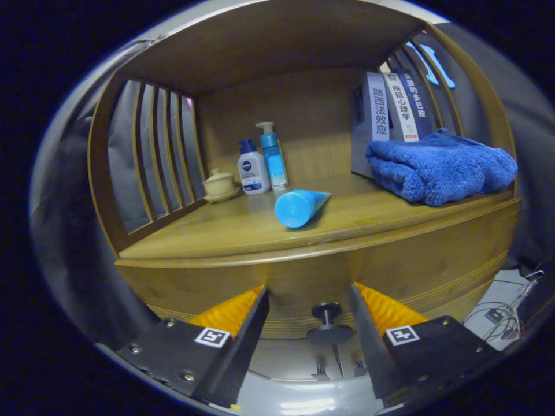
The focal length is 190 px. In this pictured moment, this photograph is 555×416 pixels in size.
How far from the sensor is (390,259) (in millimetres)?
123

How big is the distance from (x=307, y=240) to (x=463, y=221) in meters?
0.14

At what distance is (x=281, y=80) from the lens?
40.8 centimetres

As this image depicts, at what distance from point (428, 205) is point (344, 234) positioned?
93mm

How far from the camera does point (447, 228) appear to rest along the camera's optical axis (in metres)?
0.11

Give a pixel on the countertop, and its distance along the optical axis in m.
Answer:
[226, 231], 0.198 m

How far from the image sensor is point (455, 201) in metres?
0.12

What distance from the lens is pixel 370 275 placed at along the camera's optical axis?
129 millimetres

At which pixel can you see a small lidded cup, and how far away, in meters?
[219, 184], 0.418 meters

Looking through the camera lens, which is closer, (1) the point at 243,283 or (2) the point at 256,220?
(1) the point at 243,283

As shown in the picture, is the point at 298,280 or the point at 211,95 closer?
the point at 298,280

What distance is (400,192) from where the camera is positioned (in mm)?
170

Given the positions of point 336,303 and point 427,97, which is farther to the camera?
point 427,97

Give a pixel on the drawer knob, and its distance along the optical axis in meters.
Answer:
[326, 315], 0.128 meters

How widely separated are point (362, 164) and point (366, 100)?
162 millimetres

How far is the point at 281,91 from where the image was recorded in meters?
0.42

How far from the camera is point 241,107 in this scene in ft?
1.46

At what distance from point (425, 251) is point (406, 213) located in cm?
4.2

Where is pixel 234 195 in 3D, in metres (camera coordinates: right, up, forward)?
(-0.105, 0.034, 0.449)

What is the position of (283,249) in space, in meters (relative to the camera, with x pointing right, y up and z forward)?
(0.004, -0.037, 0.143)
